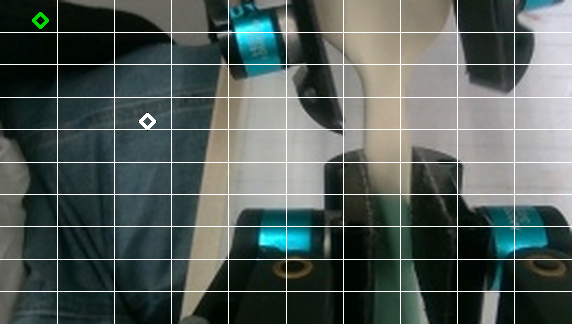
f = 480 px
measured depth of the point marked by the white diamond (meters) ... 0.318
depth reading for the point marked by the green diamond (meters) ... 0.317
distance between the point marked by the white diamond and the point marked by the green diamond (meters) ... 0.089
